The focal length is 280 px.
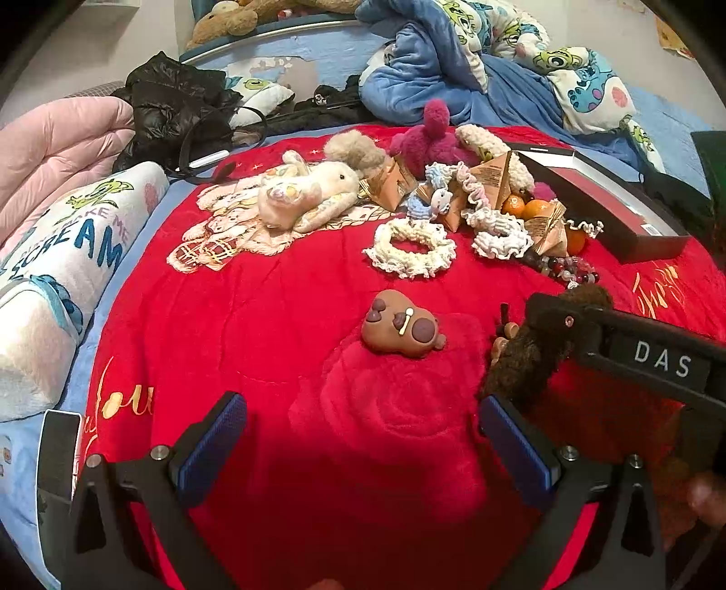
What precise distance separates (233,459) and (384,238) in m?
0.184

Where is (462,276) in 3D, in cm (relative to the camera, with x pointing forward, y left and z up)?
(19.8, -7.4, 2.6)

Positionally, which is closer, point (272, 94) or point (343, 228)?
point (343, 228)

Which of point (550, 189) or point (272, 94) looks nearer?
point (550, 189)

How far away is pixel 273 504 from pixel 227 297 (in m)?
0.151

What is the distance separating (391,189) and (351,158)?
10.3 cm

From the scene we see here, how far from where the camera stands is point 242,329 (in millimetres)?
173

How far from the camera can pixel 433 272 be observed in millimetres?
193

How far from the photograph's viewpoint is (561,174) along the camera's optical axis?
362mm

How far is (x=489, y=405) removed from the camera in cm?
10.1

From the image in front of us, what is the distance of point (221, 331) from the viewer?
0.172 meters

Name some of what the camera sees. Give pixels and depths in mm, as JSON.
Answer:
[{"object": "brown capybara toy", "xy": [402, 327], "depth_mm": 148}]

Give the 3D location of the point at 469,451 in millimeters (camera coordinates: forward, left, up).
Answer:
(114, -51, -67)

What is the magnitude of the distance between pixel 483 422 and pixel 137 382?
0.197 meters

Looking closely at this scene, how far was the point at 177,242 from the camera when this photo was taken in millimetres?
274

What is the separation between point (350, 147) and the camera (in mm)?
319

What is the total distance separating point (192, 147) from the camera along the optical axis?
0.593 metres

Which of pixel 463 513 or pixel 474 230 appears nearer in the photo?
pixel 463 513
